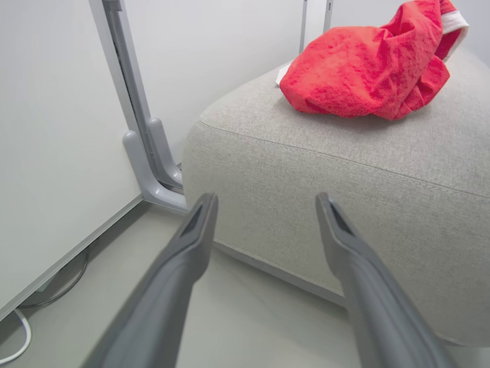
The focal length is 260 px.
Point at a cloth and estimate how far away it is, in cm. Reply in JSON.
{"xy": [368, 70], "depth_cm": 30.5}
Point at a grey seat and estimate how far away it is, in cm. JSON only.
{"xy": [450, 182], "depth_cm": 27.3}
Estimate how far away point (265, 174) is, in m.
0.352
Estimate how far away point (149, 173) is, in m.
0.652
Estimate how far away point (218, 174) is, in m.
0.390
